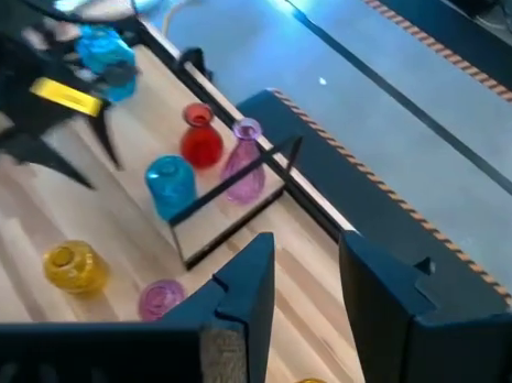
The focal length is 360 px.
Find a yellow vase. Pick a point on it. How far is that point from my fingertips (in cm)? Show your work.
Where the fingertips would meet: pixel (310, 245), depth ≈ 10.9 cm
Yellow vase: pixel (75, 267), depth ≈ 43.0 cm
Ahead = object depth - fingertip depth = 43.0 - 10.9 = 32.1 cm
Right of the fingertips ≈ -25.3 cm
Down from the fingertips ≈ 8.3 cm
Distance = sqrt(ahead^2 + right^2 + down^2) = sqrt(32.1^2 + (-25.3)^2 + 8.3^2) = 41.7 cm
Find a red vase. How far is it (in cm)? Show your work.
Pixel: (203, 142)
Opposite edges: (183, 135), (219, 135)
Size in the image = 219 - 183 = 36 px
Actual size ≈ 5.3 cm
Distance = focal length * actual size / size in the image = 360 * 5.3 / 36 = 53.0 cm
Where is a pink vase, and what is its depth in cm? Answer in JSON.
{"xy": [243, 192], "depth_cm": 52.6}
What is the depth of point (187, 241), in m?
0.510
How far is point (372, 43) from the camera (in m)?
2.176
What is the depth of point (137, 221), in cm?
56.1
